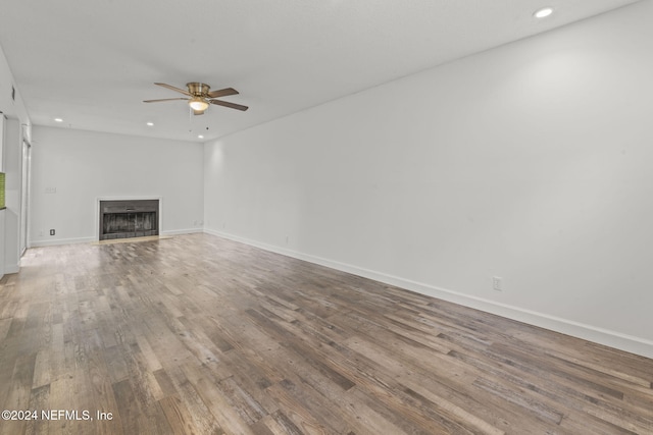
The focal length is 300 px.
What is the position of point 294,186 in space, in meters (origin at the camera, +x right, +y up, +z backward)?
(-0.60, 0.57, -5.56)

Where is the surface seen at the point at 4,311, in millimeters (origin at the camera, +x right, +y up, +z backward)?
(-3237, -944, -2990)

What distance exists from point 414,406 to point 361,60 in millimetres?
3298

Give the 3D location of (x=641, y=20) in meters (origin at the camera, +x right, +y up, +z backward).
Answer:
(2.45, 1.53, -2.32)

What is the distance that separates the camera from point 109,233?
294 inches

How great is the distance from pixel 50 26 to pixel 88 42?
290 millimetres

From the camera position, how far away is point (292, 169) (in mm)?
5586

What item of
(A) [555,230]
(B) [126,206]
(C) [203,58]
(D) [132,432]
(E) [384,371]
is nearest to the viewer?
(D) [132,432]

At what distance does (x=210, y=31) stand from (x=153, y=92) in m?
2.18

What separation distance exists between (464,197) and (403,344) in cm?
179

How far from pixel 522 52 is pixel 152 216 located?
855cm

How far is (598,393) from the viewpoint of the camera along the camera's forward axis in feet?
6.17

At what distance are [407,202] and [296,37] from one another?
226 centimetres

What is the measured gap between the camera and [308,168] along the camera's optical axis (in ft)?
17.2

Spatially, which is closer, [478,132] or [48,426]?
[48,426]

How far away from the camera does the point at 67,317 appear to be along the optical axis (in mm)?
2875

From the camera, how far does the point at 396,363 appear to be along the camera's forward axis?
7.14 feet

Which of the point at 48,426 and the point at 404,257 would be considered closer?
the point at 48,426

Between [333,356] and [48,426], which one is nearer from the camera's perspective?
[48,426]

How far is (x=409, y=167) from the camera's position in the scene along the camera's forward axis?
3.82 m

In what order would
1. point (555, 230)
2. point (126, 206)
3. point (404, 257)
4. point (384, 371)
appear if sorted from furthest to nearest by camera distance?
point (126, 206)
point (404, 257)
point (555, 230)
point (384, 371)

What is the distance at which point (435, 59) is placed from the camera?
3316 millimetres

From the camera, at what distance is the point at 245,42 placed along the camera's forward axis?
9.64 feet
